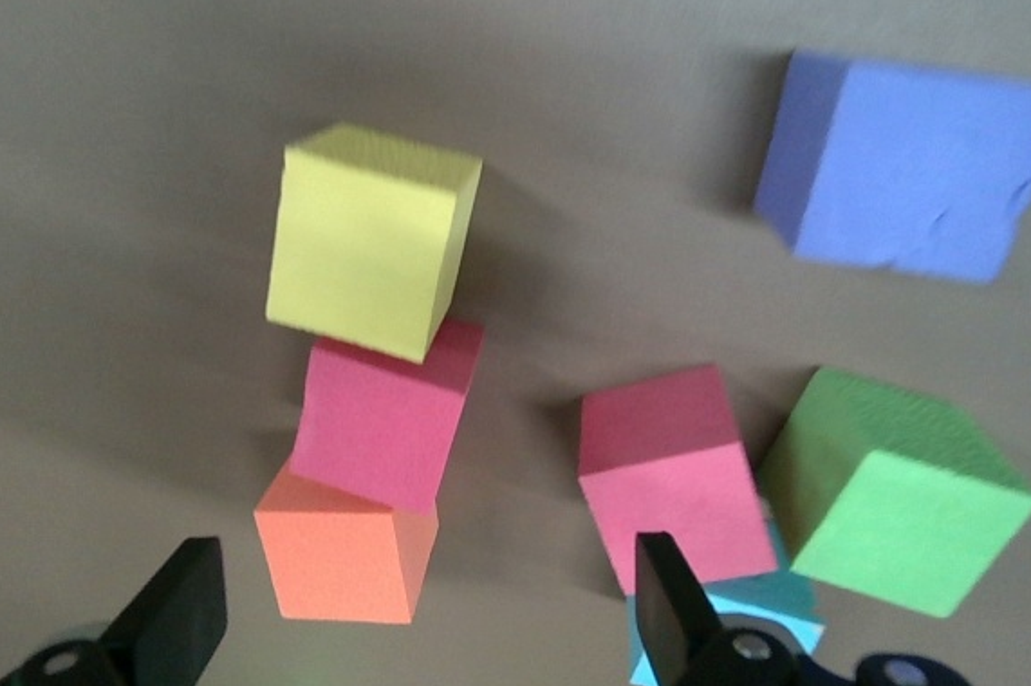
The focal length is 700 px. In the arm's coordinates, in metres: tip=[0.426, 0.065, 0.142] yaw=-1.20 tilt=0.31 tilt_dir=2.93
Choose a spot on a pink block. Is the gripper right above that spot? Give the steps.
Pink block: at (663, 466)
Where the gripper would land: (506, 304)
Error right in the picture: about 0.064 m
Error up in the picture: about -0.037 m
Picture right, in the arm's axes = (cos(yaw), sin(yaw)) = (cos(-1.20), sin(-1.20)) = (0.362, -0.932)
Picture up, in the arm's axes = (-sin(yaw), cos(yaw)) = (0.932, 0.362)
Move = error right * picture right + error up * picture up = 0.064 * (0.362, -0.932) + (-0.037) * (0.932, 0.362) = (-0.011, -0.073) m
Target = tip + move = (0.426, 0.065) + (-0.011, -0.073) = (0.415, -0.008) m
Length of the move = sqrt((-0.011)^2 + (-0.073)^2) = 0.074 m
Lined up (within 0.02 m)? 0.074 >= 0.02, so no
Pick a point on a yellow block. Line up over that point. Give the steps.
Yellow block: at (374, 204)
Where the gripper would land: (506, 304)
Error right in the picture: about -0.036 m
Error up in the picture: about 0.057 m
Picture right, in the arm's axes = (cos(yaw), sin(yaw)) = (cos(-1.20), sin(-1.20)) = (0.362, -0.932)
Picture up, in the arm's axes = (-sin(yaw), cos(yaw)) = (0.932, 0.362)
Move = error right * picture right + error up * picture up = -0.036 * (0.362, -0.932) + 0.057 * (0.932, 0.362) = (0.040, 0.054) m
Target = tip + move = (0.426, 0.065) + (0.040, 0.054) = (0.466, 0.119) m
Length of the move = sqrt(0.040^2 + 0.054^2) = 0.067 m
Lined up before moving (within 0.02 m)? 0.067 >= 0.02, so no
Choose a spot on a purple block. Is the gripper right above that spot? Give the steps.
Purple block: at (903, 168)
Where the gripper would land: (506, 304)
Error right in the picture: about 0.124 m
Error up in the picture: about 0.072 m
Picture right, in the arm's axes = (cos(yaw), sin(yaw)) = (cos(-1.20), sin(-1.20)) = (0.362, -0.932)
Picture up, in the arm's axes = (-sin(yaw), cos(yaw)) = (0.932, 0.362)
Move = error right * picture right + error up * picture up = 0.124 * (0.362, -0.932) + 0.072 * (0.932, 0.362) = (0.112, -0.090) m
Target = tip + move = (0.426, 0.065) + (0.112, -0.090) = (0.538, -0.025) m
Length of the move = sqrt(0.112^2 + (-0.090)^2) = 0.144 m
Lined up (within 0.02 m)? 0.144 >= 0.02, so no
